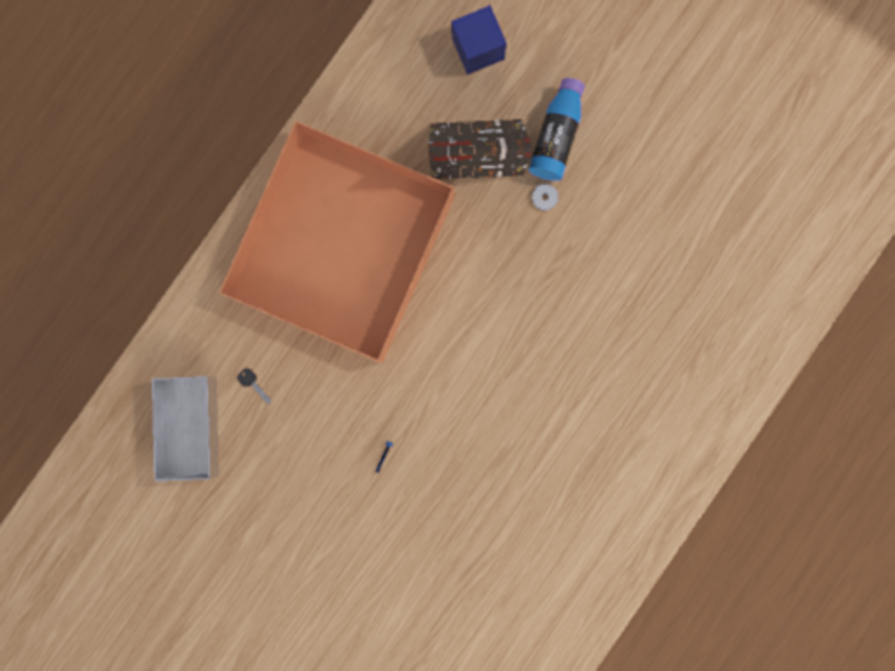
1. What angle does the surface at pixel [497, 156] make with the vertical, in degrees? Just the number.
2
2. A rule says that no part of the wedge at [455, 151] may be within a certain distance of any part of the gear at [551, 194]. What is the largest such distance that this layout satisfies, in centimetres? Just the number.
2.2
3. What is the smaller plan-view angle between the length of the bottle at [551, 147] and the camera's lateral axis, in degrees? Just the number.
73
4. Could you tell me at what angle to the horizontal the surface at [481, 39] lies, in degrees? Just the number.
0
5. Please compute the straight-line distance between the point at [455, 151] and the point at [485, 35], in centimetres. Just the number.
17.9
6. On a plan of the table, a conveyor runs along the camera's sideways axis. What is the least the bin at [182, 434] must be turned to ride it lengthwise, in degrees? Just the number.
88
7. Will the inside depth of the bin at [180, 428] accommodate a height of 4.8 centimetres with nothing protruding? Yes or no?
No
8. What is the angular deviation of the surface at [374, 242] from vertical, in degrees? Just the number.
90
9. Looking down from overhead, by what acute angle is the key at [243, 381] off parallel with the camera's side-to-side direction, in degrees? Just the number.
47
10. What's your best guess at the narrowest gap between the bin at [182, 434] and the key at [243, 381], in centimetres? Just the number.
2.7
